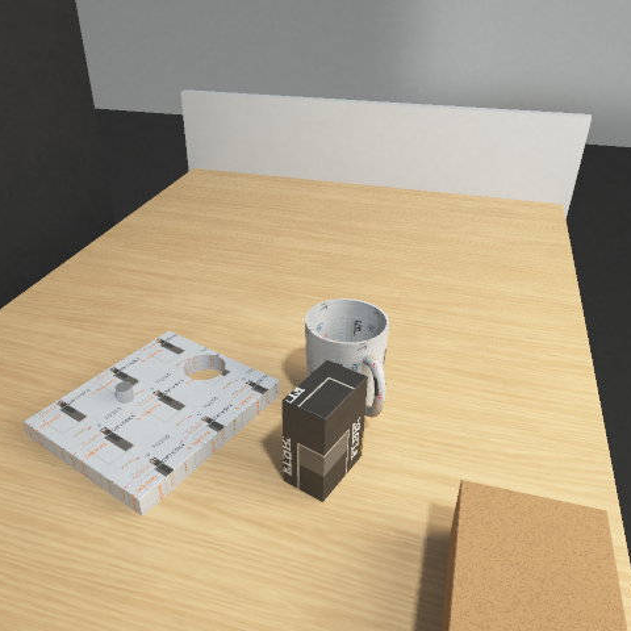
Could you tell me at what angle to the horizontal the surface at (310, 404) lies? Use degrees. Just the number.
1
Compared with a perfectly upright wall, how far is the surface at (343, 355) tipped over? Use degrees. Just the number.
1
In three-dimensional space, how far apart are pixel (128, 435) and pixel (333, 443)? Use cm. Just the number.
19
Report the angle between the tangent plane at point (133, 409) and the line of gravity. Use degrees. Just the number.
89
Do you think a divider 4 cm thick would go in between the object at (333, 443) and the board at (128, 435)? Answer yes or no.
Yes
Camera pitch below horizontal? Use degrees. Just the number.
32
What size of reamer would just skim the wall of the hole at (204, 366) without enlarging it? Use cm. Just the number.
4
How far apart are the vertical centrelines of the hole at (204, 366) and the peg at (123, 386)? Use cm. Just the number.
8
